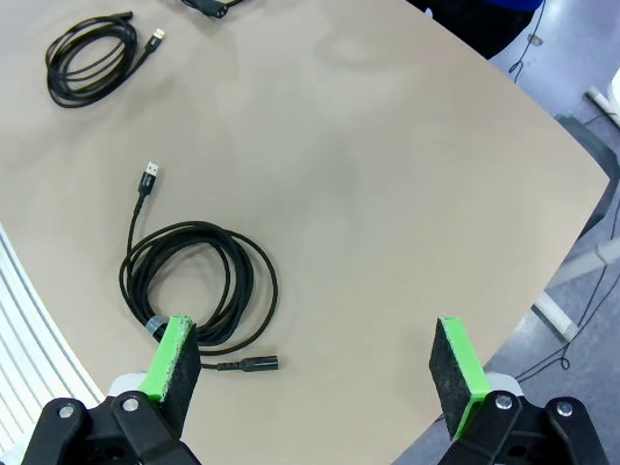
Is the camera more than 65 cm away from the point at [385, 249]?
no
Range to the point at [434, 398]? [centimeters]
The depth is 36.8 cm.
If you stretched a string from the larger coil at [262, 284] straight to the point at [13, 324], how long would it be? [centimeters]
That's roughly 43.4 cm.
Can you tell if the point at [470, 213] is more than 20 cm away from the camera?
yes
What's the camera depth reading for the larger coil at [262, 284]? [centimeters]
The camera is 40.2 cm from the larger coil at [262, 284].
